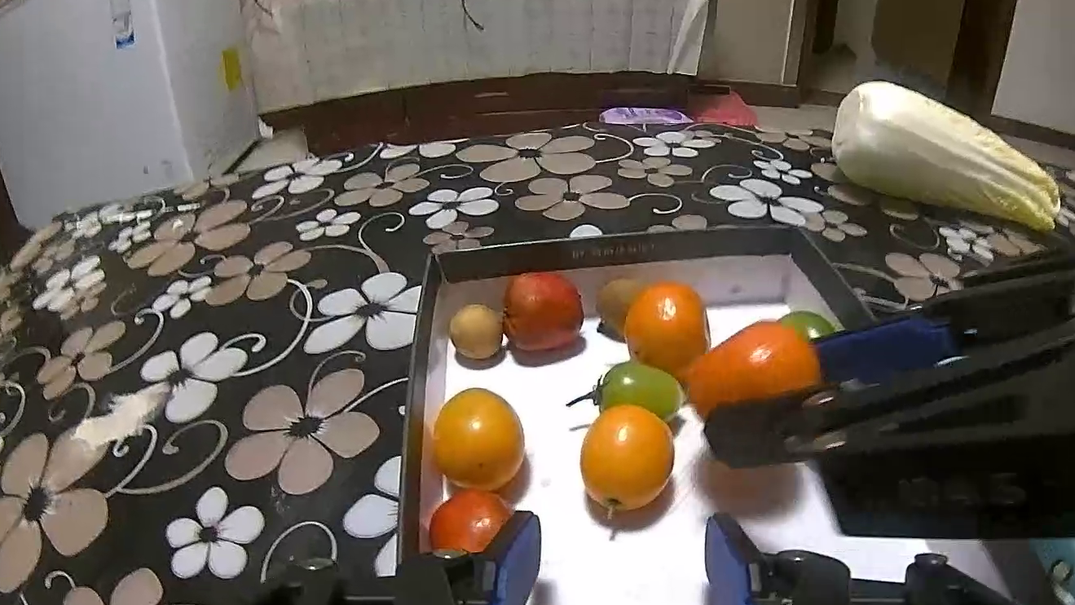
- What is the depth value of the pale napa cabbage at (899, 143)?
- 0.369 meters
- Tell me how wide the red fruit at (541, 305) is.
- 0.032 meters
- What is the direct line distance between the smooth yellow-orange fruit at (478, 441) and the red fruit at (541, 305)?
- 0.075 meters
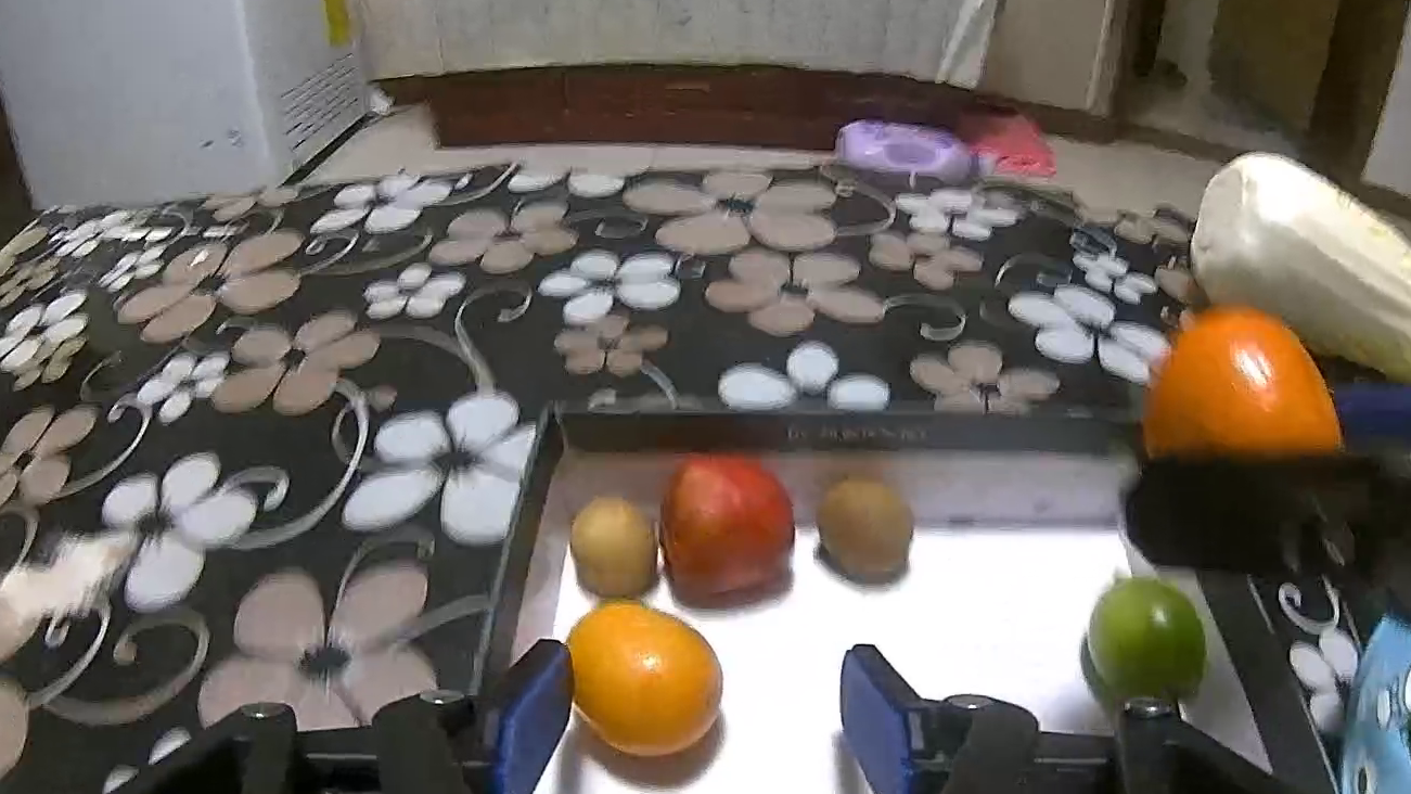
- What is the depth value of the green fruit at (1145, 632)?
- 0.173 meters
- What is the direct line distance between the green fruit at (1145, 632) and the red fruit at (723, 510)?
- 0.108 meters
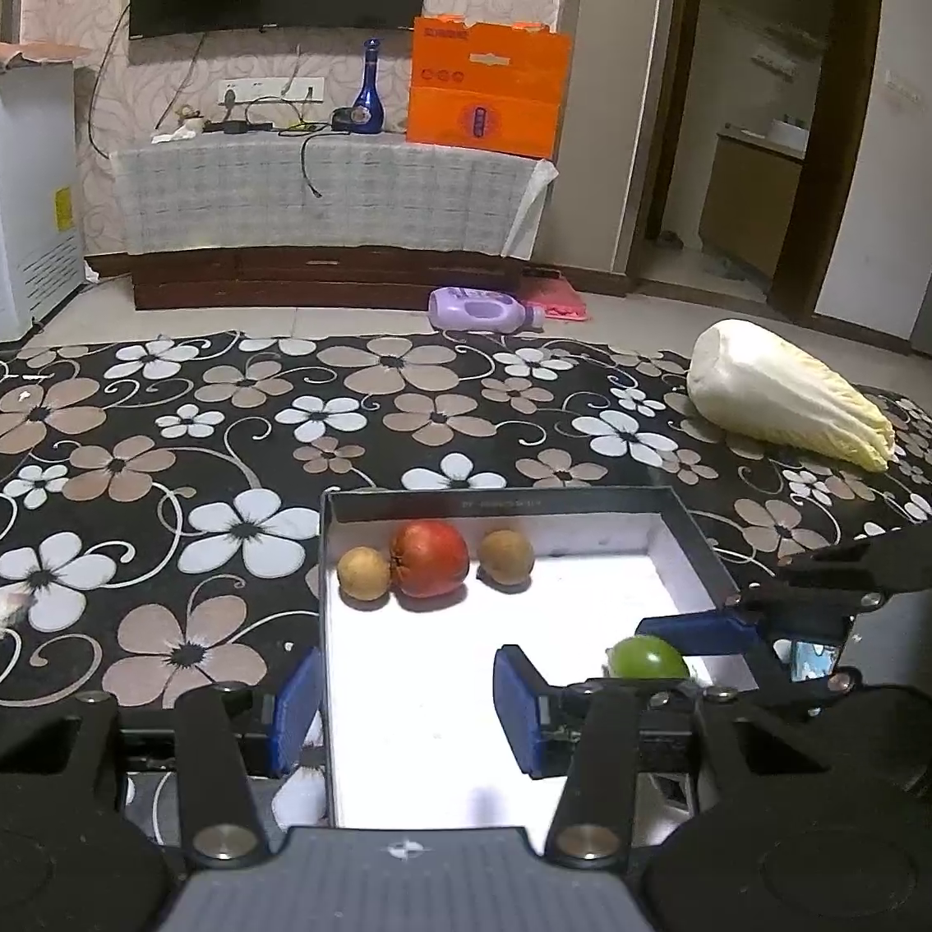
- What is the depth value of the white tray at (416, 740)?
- 0.219 meters
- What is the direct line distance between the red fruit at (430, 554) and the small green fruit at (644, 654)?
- 0.097 meters
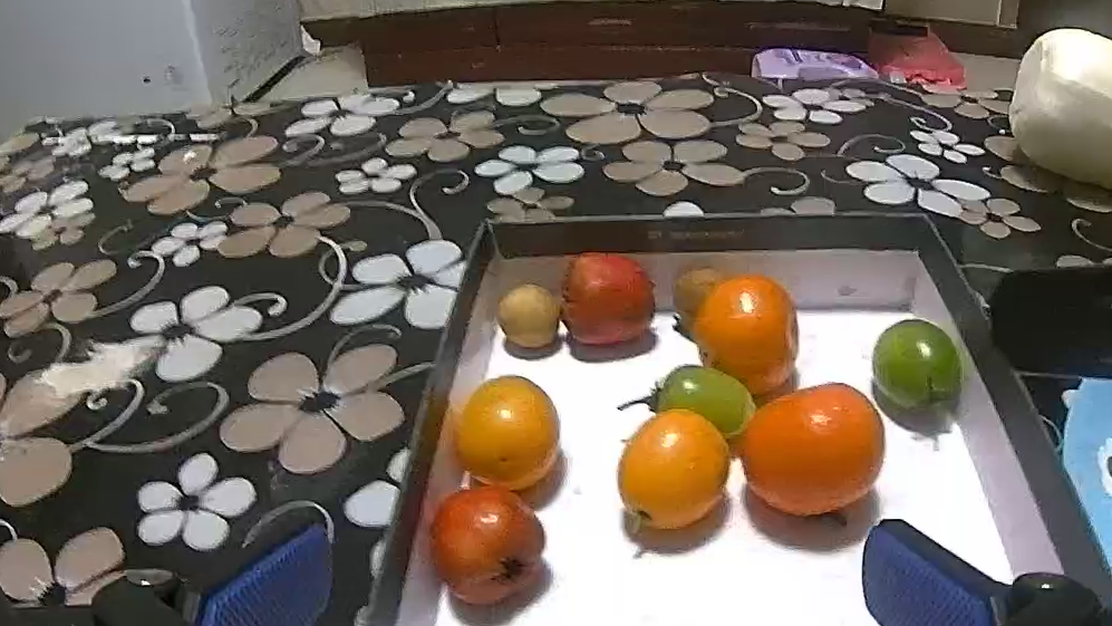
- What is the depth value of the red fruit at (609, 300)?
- 0.293 meters
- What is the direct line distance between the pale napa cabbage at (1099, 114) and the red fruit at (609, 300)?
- 0.294 meters
